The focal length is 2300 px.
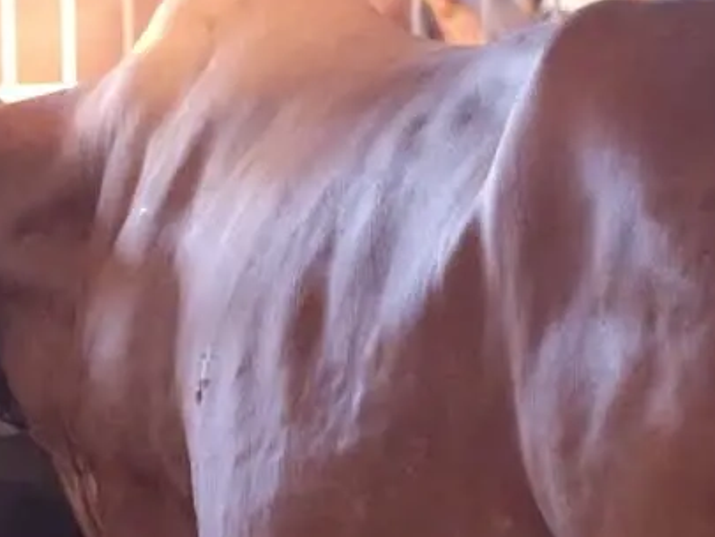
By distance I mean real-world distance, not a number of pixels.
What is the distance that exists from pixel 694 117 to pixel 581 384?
0.24 meters

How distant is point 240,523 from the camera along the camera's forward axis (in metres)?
2.36

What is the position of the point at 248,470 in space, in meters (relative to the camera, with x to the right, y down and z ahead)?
(-0.11, 0.21, 2.36)

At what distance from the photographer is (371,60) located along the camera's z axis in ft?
9.19

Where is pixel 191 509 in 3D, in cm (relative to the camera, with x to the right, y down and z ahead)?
(-20, 30, 283)

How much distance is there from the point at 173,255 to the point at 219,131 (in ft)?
0.60

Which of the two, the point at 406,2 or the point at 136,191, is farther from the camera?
the point at 406,2

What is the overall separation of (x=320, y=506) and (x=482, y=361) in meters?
0.26

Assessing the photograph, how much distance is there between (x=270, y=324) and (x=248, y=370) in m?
0.06

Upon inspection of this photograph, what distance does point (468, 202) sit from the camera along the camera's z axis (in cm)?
214

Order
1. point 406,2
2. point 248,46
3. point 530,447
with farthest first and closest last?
point 406,2, point 248,46, point 530,447

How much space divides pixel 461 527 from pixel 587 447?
0.75 feet

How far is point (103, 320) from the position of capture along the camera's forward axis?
2952 mm

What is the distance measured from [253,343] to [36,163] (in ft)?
2.80

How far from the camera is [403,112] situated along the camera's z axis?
8.09ft

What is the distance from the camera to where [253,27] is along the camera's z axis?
3.03 meters

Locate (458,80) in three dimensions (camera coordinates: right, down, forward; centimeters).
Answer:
(10, -20, 243)

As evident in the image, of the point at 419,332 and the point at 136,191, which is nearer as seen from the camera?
the point at 419,332

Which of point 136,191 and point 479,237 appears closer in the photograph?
point 479,237

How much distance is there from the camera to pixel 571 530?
193cm

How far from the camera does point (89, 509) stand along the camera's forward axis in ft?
9.95

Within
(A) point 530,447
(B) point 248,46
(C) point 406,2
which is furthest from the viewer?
(C) point 406,2

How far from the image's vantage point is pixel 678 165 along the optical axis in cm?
190
